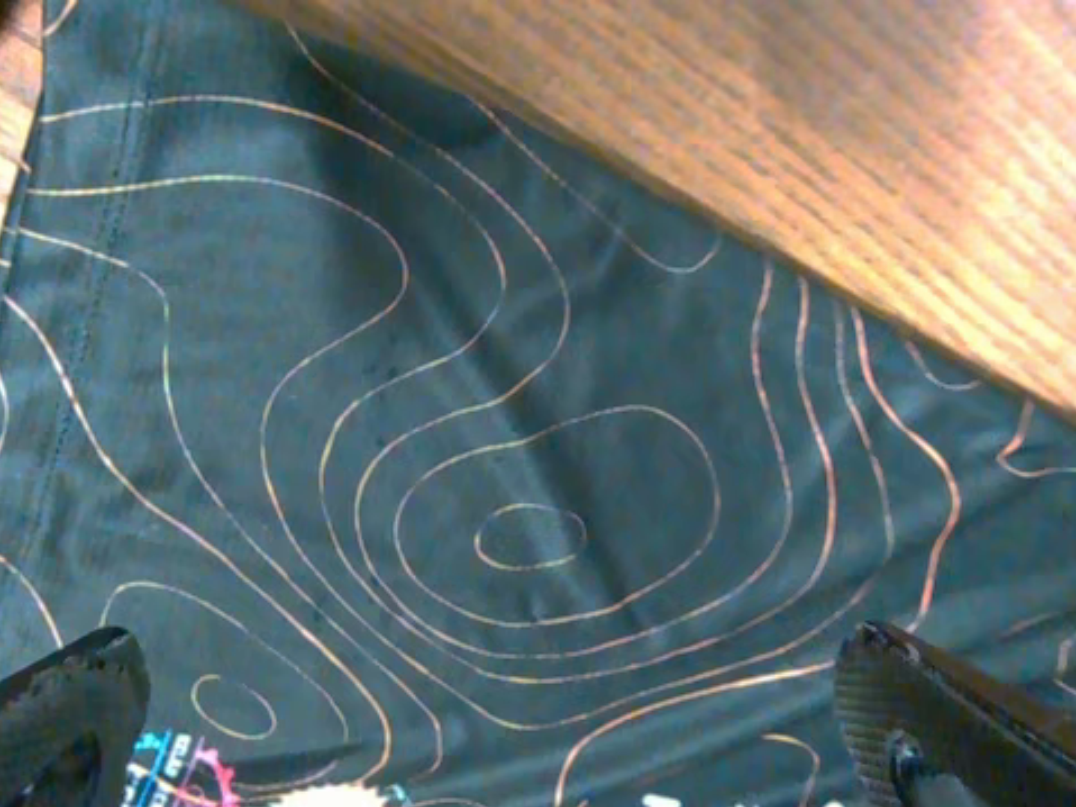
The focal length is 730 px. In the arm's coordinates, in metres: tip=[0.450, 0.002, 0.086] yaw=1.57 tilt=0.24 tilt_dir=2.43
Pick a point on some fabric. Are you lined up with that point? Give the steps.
Fabric: pixel (490, 473)
Where the gripper would land: (431, 437)
Offset right in the image ≈ 0.016 m
Offset up in the image ≈ -0.010 m
Image right, in the arm's axes = (cos(yaw), sin(yaw)) = (cos(1.57), sin(1.57)) = (0.001, 1.000)
Image up, in the arm's axes = (-sin(yaw), cos(yaw)) = (-1.000, 0.001)
Move = offset right * image right + offset up * image up = 0.016 * (0.001, 1.000) + (-0.010) * (-1.000, 0.001) = (0.010, 0.016) m
Goal = tip + move = (0.450, 0.002) + (0.010, 0.016) = (0.460, 0.018) m
Distance to move = sqrt(0.010^2 + 0.016^2) = 0.019 m
Lined up (within 0.02 m)? 0.019 < 0.02, so yes
